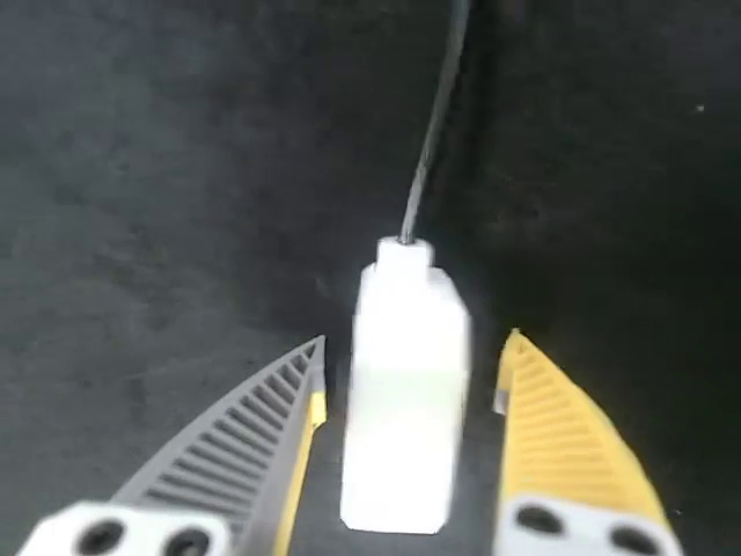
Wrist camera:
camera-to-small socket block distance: 113 millimetres
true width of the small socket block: 25 millimetres
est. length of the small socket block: 68 millimetres
